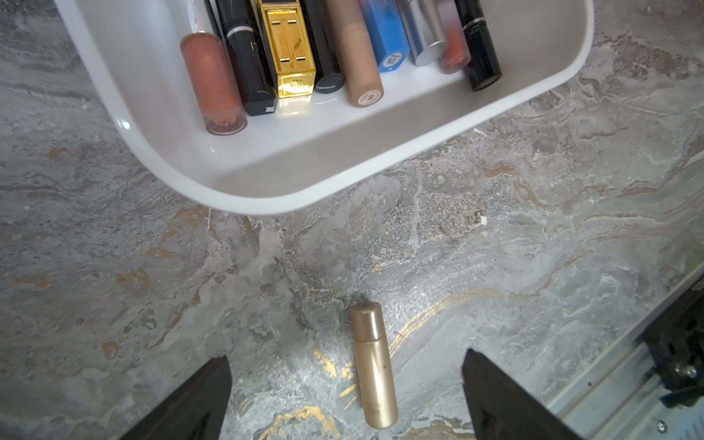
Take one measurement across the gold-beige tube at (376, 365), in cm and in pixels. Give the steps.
Physical size ≈ 2.0 cm
Opposite edges: (357, 368), (390, 363)
Apparent size = √((390 - 357)² + (368 - 363)²) = 33 px
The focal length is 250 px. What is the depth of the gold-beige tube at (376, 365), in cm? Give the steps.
Depth = focal length × physical size / apparent size = 250 × 2.0 / 33 = 15.2 cm
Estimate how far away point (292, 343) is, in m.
0.149
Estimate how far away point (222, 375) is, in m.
0.089
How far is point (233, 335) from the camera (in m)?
0.142
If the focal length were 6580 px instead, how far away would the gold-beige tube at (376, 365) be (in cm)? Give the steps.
Depth = focal length × physical size / apparent size = 6580 × 2.0 / 33 = 398.8 cm
